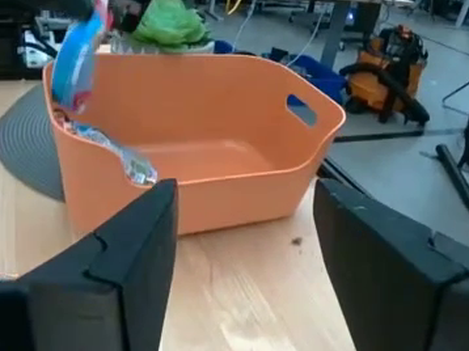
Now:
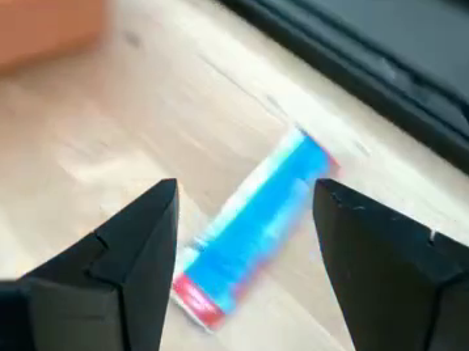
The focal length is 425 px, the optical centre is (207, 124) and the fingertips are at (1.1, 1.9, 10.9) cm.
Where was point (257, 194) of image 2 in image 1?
out of view
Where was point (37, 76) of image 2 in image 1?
[216, 247]
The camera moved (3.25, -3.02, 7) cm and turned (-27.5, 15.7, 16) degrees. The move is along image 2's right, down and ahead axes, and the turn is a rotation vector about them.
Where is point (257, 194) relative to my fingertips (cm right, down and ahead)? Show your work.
In image 1: out of view, so can't triangulate
Depth ≈ 24.0 cm
Right of the camera = (x − centre x) × depth ÷ focal length = (257 − 207) × 24.0 ÷ 425 = 2.8 cm
Down from the camera = (y − centre y) × depth ÷ focal length = (194 − 124) × 24.0 ÷ 425 = 4.0 cm
From the fingertips = (right, down, depth) − fingertips = (2.8, 4.0, 24.0) − (1.1, 1.9, 10.9) = (1.7, 2.1, 13.1) cm
Is that point where the fingertips would close? no
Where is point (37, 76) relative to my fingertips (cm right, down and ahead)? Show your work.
In image 1: (216, 247)
Lens distortion: small
With the camera's turn undone = (216, 247) rotated by (27.5, -15.7, -16) degrees = (103, 50)
Shift in x = 103 − 37 = 66 px
Pixels from centre = 103 − 207 = -104 px
Depth = (focal length × move right − pixels from centre × move ahead) ÷ shift = (425 × 3.25 − (-104) × 7) ÷ 66 = (1381.25 − (-728)) ÷ 66 = 2109.25 ÷ 66 = 32.0 cm
Right of the camera = (x − centre x) × depth ÷ focal length = (37 − 207) × 32.0 ÷ 425 = -12.8 cm
Down from the camera = (y − centre y) × depth ÷ focal length = (76 − 124) × 32.0 ÷ 425 = -3.6 cm
From the fingertips = (right, down, depth) − fingertips = (-12.8, -3.6, 32.0) − (1.1, 1.9, 10.9) = (-13.9, -5.5, 21.1) cm
Is that point where the fingertips would close? no
